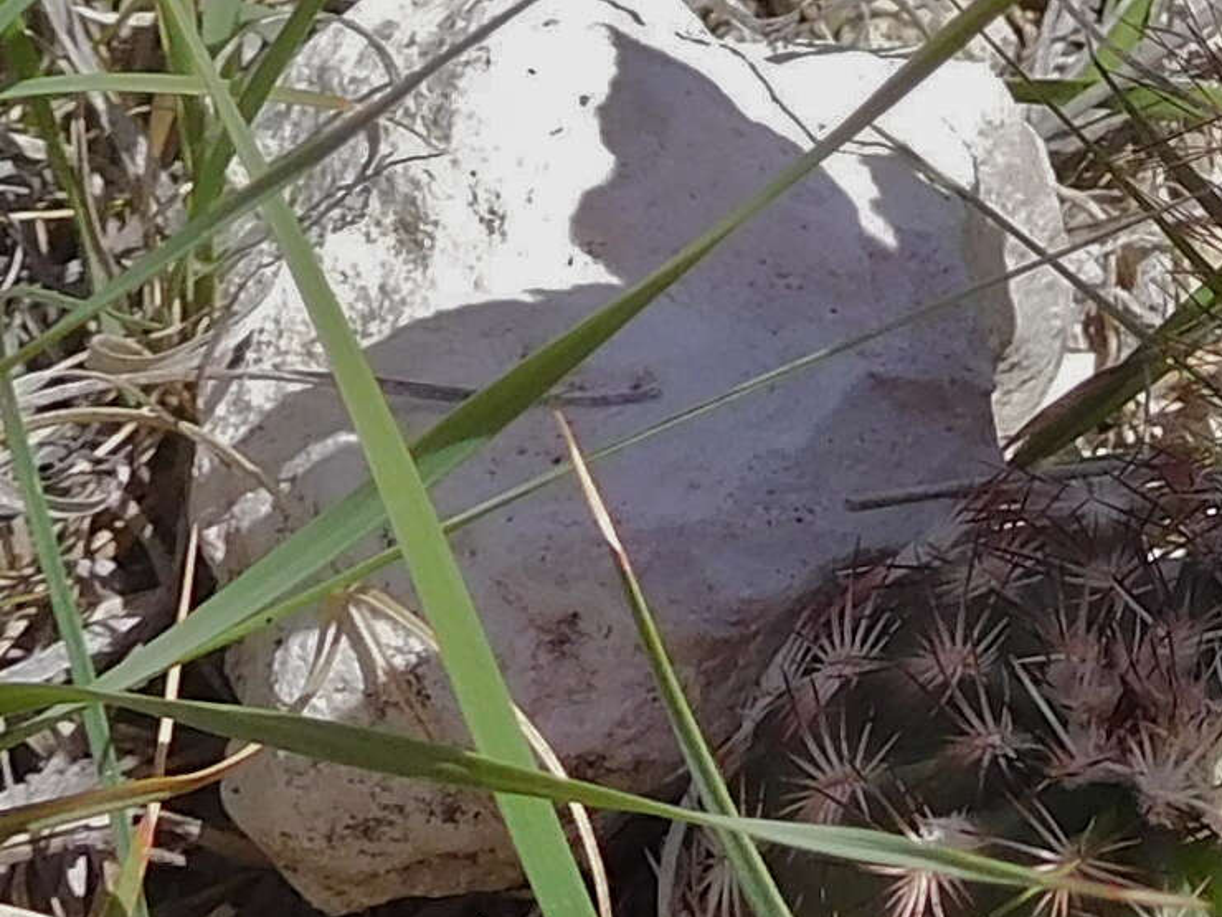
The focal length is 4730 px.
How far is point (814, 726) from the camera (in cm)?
38.4
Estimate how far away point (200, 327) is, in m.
0.45
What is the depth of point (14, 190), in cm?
45.6
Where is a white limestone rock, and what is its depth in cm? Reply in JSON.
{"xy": [654, 407], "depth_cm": 41.8}
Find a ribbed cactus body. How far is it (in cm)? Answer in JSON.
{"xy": [1181, 884], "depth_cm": 37.2}
